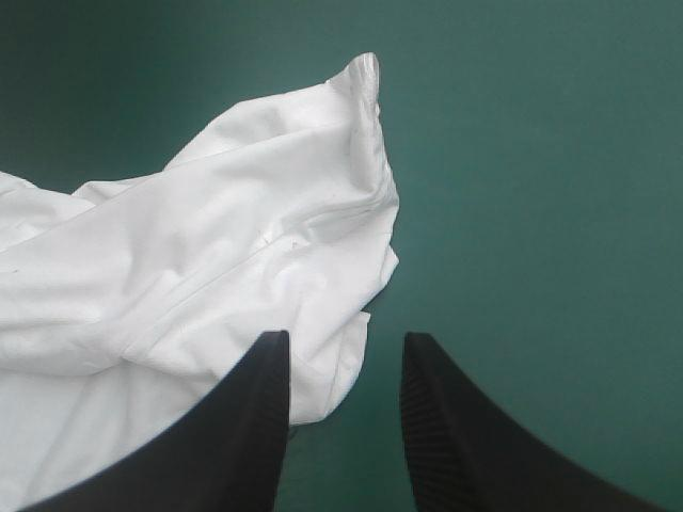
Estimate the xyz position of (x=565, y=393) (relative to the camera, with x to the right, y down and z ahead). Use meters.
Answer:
(0.138, 0.099, 0.325)

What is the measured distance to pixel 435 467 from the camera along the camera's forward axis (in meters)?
0.09

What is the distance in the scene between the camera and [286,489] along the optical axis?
0.32 metres

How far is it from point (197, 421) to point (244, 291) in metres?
0.27

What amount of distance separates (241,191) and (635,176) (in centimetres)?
26.3

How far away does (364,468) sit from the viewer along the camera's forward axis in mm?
320

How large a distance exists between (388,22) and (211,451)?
0.37 meters

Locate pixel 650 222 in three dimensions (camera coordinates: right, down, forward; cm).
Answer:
(20.3, -0.6, 34.8)

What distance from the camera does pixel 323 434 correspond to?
325 mm

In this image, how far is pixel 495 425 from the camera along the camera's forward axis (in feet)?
0.27

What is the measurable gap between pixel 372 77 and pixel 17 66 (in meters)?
0.26

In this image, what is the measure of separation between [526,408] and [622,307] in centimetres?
8.9

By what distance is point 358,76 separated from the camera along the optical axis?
0.35 m

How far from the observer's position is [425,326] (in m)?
0.34

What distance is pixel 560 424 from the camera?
321mm

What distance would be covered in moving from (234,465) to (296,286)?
270 millimetres

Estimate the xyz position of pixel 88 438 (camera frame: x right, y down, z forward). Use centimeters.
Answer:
(-15.2, 12.5, 32.1)

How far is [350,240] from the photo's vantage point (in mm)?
345
